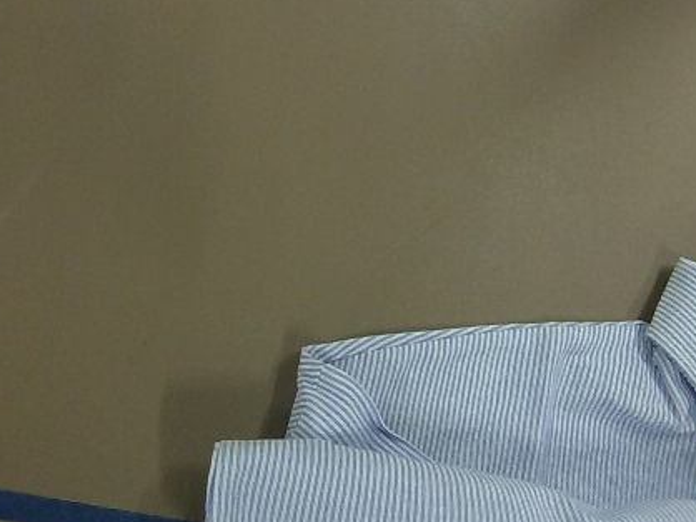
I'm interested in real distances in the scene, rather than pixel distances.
distance from pixel (x=590, y=54) to pixel (x=29, y=347) is roughly 282 mm
distance from pixel (x=328, y=392) to pixel (x=691, y=230) is roughly 199 mm
distance from pixel (x=15, y=37) to pixel (x=107, y=230) is roughly 85 mm
The distance from the camera to pixel (x=618, y=269) exceeds that to pixel (x=15, y=37) by 54 mm.
The range from the camera to pixel (x=29, y=347) is 284 mm.
